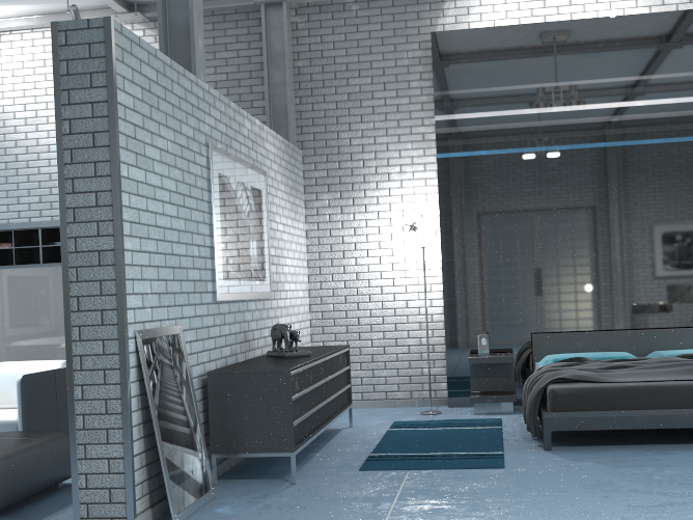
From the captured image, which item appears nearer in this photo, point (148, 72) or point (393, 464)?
point (148, 72)

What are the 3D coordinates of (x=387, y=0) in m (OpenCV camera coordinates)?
(0.39, -2.47, 8.85)

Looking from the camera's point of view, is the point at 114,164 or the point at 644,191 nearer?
the point at 114,164

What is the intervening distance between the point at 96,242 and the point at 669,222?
18.3 ft

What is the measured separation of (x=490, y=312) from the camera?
8.46 metres

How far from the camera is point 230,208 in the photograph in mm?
6320

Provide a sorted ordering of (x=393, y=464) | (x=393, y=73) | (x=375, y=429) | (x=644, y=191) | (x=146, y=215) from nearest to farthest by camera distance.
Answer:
(x=146, y=215) < (x=393, y=464) < (x=375, y=429) < (x=644, y=191) < (x=393, y=73)

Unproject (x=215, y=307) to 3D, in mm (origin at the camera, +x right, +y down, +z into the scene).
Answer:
(-840, 306, 5898)

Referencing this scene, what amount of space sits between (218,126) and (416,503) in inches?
113

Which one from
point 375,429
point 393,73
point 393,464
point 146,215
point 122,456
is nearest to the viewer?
point 122,456

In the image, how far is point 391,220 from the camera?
8.78 meters

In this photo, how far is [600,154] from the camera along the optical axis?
8347mm

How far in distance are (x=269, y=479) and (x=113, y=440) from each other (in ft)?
4.61

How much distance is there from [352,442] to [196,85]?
2819 mm

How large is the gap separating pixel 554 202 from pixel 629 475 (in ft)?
12.1

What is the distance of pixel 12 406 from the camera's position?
6836mm

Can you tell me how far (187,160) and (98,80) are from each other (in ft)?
3.54

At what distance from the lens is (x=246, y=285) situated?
660cm

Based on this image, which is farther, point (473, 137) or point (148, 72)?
point (473, 137)

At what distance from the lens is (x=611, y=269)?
27.2 feet

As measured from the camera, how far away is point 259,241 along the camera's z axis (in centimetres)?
706

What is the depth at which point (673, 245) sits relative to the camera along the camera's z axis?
8.22 m

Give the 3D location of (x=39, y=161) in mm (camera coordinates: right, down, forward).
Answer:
(-3094, -993, 9366)
